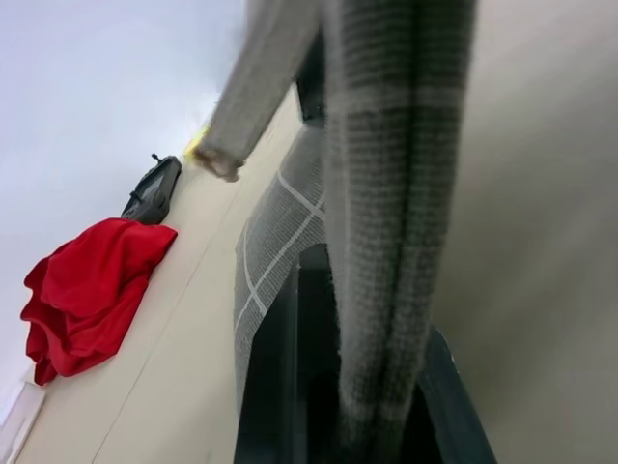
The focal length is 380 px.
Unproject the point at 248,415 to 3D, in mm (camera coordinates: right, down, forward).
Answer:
(-9, 27, 57)

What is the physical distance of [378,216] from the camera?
0.177 ft

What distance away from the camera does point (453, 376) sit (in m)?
0.063

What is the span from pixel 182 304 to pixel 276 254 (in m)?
0.253

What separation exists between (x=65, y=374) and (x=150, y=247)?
0.171m

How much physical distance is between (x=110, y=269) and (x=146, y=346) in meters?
0.139

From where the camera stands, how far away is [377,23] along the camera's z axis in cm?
4.7

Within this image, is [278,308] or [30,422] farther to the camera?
[30,422]

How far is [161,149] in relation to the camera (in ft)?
2.544

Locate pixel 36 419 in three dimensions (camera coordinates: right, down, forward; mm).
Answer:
(-306, 210, 425)

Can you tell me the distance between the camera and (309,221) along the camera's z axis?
0.108m

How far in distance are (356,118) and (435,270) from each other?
0.025m

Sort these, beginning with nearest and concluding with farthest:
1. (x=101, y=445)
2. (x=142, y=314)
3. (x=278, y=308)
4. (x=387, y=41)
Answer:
(x=387, y=41) < (x=278, y=308) < (x=101, y=445) < (x=142, y=314)

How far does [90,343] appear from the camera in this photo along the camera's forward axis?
0.406 metres

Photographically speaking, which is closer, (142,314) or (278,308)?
(278,308)

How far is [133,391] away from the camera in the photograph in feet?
0.971

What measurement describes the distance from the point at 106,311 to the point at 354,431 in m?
0.436

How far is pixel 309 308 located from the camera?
0.065m

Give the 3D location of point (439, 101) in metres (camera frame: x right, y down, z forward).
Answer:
(0.017, -0.017, 0.049)

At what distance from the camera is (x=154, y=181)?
0.671 meters

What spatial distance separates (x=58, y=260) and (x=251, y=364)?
0.447 m

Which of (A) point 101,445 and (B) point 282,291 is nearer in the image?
(B) point 282,291

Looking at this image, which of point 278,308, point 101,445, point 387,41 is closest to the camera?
point 387,41
